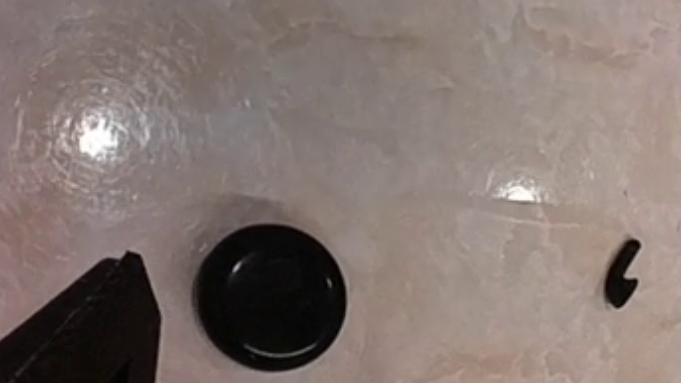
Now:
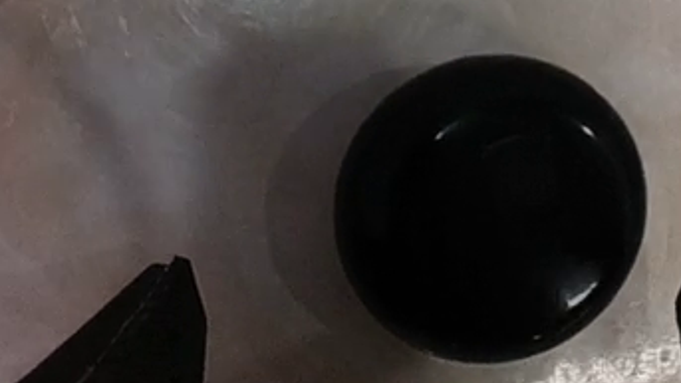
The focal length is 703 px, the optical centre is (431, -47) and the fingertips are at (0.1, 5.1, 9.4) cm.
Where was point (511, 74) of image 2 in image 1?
[284, 232]
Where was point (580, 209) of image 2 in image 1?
[311, 297]
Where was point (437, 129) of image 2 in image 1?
[245, 250]
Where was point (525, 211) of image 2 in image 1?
[284, 293]
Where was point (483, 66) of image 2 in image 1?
[272, 227]
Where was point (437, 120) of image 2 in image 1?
[248, 246]
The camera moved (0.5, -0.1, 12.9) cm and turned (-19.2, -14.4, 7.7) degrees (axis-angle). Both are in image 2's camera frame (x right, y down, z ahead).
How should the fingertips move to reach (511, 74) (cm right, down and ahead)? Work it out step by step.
Match in image 1: (284, 232)
Lens distortion: too large to triangulate
Depth by eye ≈ 10.2 cm
Right of the camera = (x − centre x) × depth / focal length = (511 − 431) × 10.2 / 703 = 1.2 cm
Down from the camera = (y − centre y) × depth / focal length = (74 − (-47)) × 10.2 / 703 = 1.8 cm
Offset = (right, down, depth) − fingertips = (1.2, 1.8, 10.2) − (0.1, 5.1, 9.4) = (1.1, -3.3, 0.8) cm
Between the fingers? no
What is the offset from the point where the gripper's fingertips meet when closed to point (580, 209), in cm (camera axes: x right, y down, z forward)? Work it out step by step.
Match in image 1: (311, 297)
Lens distortion: too large to triangulate
Depth by eye ≈ 9.8 cm
Right of the camera ≈ 2.2 cm
Down from the camera ≈ 3.8 cm
Offset = (right, down, depth) − fingertips = (2.2, 3.8, 9.8) − (0.1, 5.1, 9.4) = (2.1, -1.3, 0.4) cm
Between the fingers? maybe
